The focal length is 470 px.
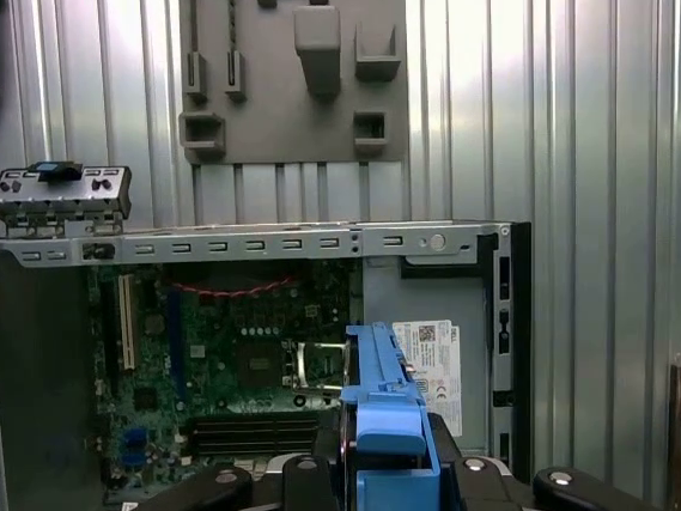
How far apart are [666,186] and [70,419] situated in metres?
0.585

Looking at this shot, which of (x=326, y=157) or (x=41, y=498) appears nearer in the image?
(x=41, y=498)

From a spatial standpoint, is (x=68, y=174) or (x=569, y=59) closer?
(x=68, y=174)

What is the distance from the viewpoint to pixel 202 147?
15.99 inches

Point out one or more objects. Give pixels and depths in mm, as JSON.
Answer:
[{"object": "green board", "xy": [243, 353], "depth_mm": 445}]

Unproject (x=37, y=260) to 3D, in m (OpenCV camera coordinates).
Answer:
(-0.181, 0.003, 0.284)

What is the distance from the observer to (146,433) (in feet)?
1.486

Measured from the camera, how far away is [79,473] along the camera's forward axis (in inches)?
16.57

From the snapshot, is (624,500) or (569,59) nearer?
(624,500)

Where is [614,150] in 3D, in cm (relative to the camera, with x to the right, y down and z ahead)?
(26.5, -10.2, 44.8)

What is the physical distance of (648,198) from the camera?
45.1 centimetres

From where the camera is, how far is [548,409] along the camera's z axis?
0.469 metres

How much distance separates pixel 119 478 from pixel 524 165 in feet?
1.612

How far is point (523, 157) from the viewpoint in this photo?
0.448 meters

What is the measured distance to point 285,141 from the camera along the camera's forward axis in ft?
1.446

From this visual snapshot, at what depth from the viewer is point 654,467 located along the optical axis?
0.473 m

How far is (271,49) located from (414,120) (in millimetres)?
147

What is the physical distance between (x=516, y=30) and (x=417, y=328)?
316mm
